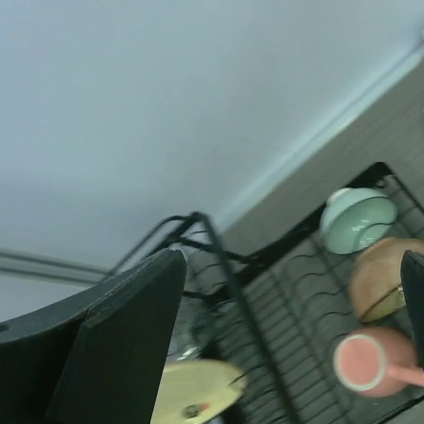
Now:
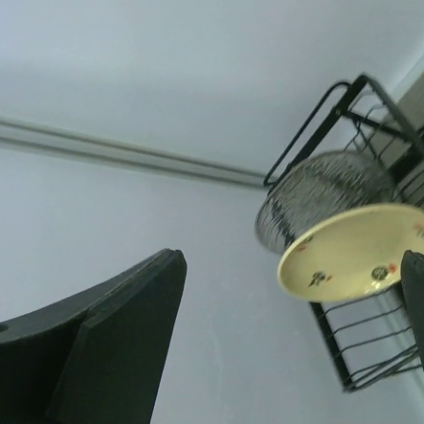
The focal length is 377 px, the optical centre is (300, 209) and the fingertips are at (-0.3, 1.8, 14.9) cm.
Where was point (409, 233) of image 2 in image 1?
[219, 378]
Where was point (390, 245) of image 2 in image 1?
[201, 388]
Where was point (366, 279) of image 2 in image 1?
[175, 419]
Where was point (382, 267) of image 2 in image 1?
[194, 406]
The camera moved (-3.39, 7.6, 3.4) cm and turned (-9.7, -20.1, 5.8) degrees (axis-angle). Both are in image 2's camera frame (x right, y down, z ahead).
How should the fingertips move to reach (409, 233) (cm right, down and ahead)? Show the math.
In image 1: (219, 378)
Lens distortion: small
Without the rotation = (219, 378) rotated by (9.7, 20.1, -5.8) degrees = (367, 305)
Parallax in y = 305 - 233 = 72 px
Pixels from centre = 305 - 209 = 96 px
Depth = (focal length × move down - pixels from centre × move ahead) / parallax = (377 × 7.6 - 96 × 3.4) / 72 = (2865.2 - 326.4) / 72 = 2538.8 / 72 = 35.3 cm
Right of the camera = (x - centre x) × depth / focal length = (409 - 300) × 35.3 / 377 = 10.2 cm
Down from the camera = (y - centre y) × depth / focal length = (233 - 209) × 35.3 / 377 = 2.2 cm
From the fingertips = (right, down, depth) - fingertips = (10.2, 2.2, 35.3) - (-0.3, 1.8, 14.9) = (10.5, 0.4, 20.4) cm
If I closed now, would that point be between the fingertips? no
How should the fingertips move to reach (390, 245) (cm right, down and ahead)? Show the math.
In image 1: (201, 388)
Lens distortion: small
Without the rotation = (201, 388) rotated by (9.7, 20.1, -5.8) degrees = (351, 314)
Parallax in y = 314 - 245 = 69 px
Pixels from centre = 314 - 209 = 105 px
Depth = (focal length × move down - pixels from centre × move ahead) / parallax = (377 × 7.6 - 105 × 3.4) / 69 = (2865.2 - 357) / 69 = 2508.2 / 69 = 36.4 cm
Right of the camera = (x - centre x) × depth / focal length = (390 - 300) × 36.4 / 377 = 8.7 cm
Down from the camera = (y - centre y) × depth / focal length = (245 - 209) × 36.4 / 377 = 3.5 cm
From the fingertips = (right, down, depth) - fingertips = (8.7, 3.5, 36.4) - (-0.3, 1.8, 14.9) = (9.0, 1.7, 21.5) cm
If I closed now, would that point be between the fingertips? no
